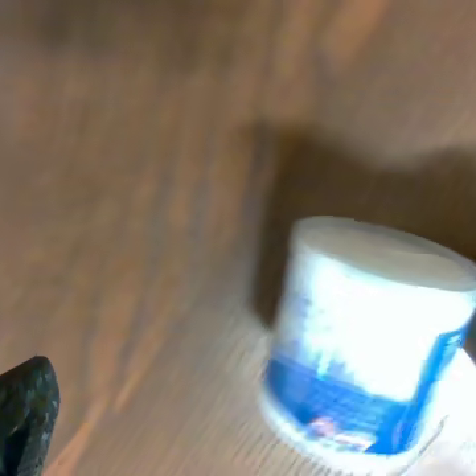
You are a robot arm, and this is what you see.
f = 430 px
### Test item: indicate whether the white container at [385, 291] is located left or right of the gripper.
Pretty sure it's right.

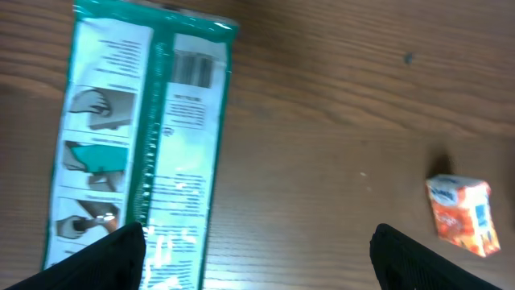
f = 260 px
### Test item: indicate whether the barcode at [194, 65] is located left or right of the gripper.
Pretty sure it's left.

